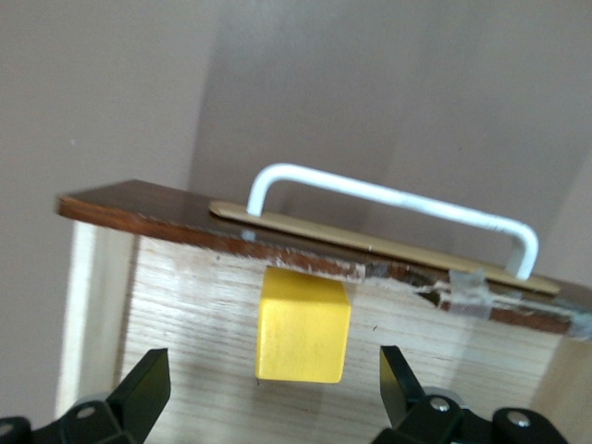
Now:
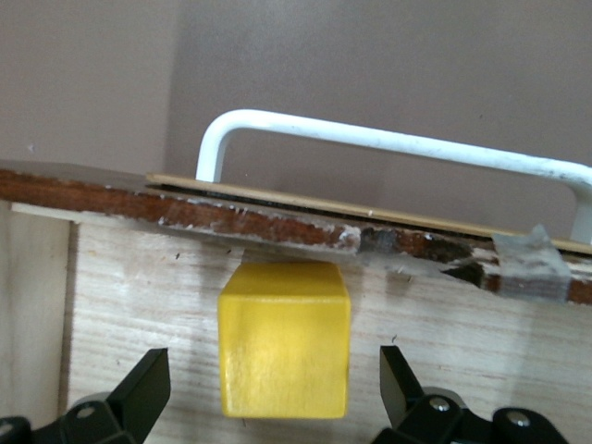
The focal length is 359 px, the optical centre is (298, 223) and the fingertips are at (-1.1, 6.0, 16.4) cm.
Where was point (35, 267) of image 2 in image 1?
[115, 264]
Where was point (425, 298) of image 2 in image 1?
[401, 300]
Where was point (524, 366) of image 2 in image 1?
[466, 353]
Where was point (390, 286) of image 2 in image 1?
[376, 291]
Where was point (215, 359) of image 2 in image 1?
[241, 335]
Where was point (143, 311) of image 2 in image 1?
[188, 297]
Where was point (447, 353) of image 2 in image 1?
[412, 340]
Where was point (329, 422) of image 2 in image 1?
[321, 384]
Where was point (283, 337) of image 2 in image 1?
[303, 328]
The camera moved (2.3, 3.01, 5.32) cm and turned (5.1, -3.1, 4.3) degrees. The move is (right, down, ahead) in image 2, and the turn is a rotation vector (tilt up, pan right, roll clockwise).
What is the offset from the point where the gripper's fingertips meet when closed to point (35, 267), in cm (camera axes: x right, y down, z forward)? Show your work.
In image 1: (115, 264)
Lens distortion: small
With the camera's turn undone = (115, 264) rotated by (-5.1, 3.1, -4.3) degrees = (141, 308)
Disparity in x = 141 - 35 = 106 px
Pixels from centre = 141 - 298 = -157 px
Depth = (focal length * move right - pixels from centre * move ahead) / disparity = (359 * 2.3 - (-157) * 5.32) / 106 = (825.7 - (-835.24)) / 106 = 1660.94 / 106 = 15.7 cm
Right of the camera = (x - centre x) * depth / focal length = (35 - 298) * 15.7 / 359 = -11.5 cm
Down from the camera = (y - centre y) * depth / focal length = (267 - 223) * 15.7 / 359 = 1.9 cm
From the fingertips = (right, down, depth) - fingertips = (-11.5, 1.9, 15.7) - (-1.1, 6.0, 16.4) = (-10.4, -4.1, -0.7) cm
Between the fingers? no
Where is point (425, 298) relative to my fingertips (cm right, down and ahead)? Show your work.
In image 1: (401, 300)
Lens distortion: small
With the camera's turn undone = (401, 300) rotated by (-5.1, 3.1, -4.3) degrees = (432, 327)
Disparity in y = 327 - 298 = 29 px
Pixels from centre = 327 - 223 = 104 px
Depth = (focal length * move down - pixels from centre * move ahead) / disparity = (359 * 3.01 - 104 * 5.32) / 29 = (1080.59 - 553.28) / 29 = 527.31 / 29 = 18.2 cm
Right of the camera = (x - centre x) * depth / focal length = (425 - 298) * 18.2 / 359 = 6.4 cm
Down from the camera = (y - centre y) * depth / focal length = (298 - 223) * 18.2 / 359 = 3.8 cm
From the fingertips = (right, down, depth) - fingertips = (6.4, 3.8, 18.2) - (-1.1, 6.0, 16.4) = (7.5, -2.2, 1.8) cm
Between the fingers? no
